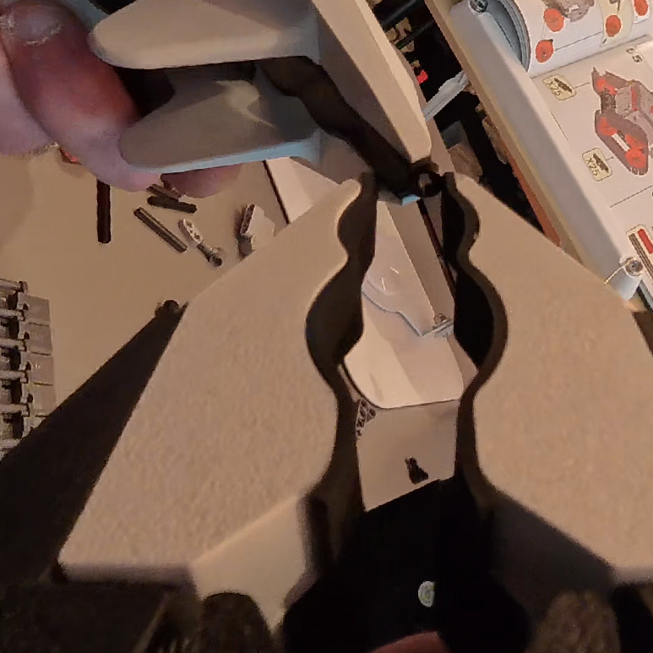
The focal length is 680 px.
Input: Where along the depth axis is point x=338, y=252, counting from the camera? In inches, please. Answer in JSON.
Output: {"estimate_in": 4.2}
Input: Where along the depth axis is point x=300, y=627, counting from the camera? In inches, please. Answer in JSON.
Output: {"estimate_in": 10.2}
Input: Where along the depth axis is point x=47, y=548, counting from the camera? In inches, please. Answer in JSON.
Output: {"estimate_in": 2.8}
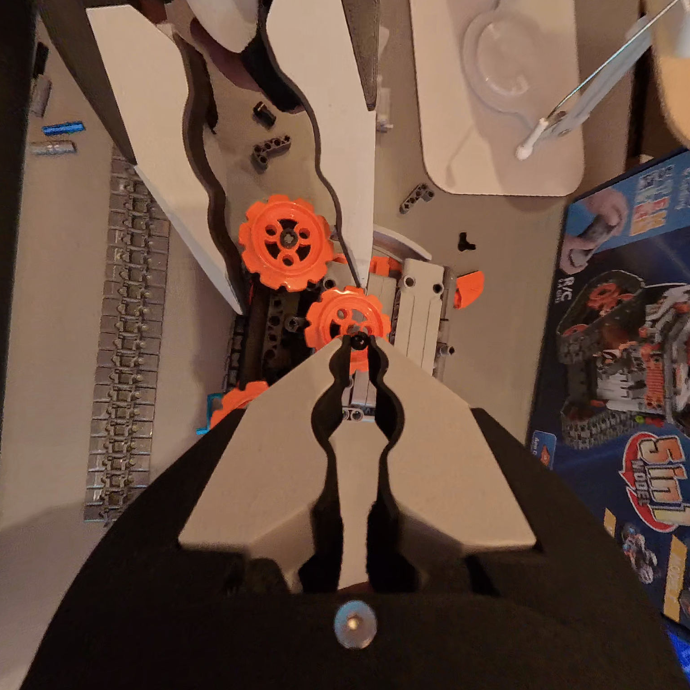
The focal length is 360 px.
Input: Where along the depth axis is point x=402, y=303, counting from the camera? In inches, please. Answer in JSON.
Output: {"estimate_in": 7.5}
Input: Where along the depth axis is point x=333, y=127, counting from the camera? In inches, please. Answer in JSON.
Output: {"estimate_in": 5.2}
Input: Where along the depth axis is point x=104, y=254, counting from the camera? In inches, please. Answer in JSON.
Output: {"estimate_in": 10.5}
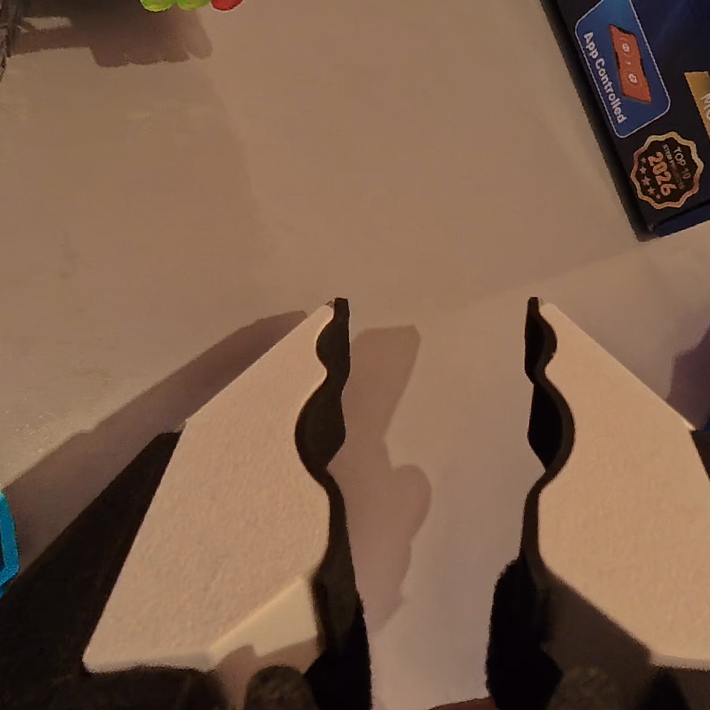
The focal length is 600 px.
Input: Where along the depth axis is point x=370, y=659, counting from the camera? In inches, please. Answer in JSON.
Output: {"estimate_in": 6.3}
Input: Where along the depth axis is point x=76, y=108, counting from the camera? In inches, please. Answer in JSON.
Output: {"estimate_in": 6.2}
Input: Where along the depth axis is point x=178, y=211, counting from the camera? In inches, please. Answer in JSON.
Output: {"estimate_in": 6.4}
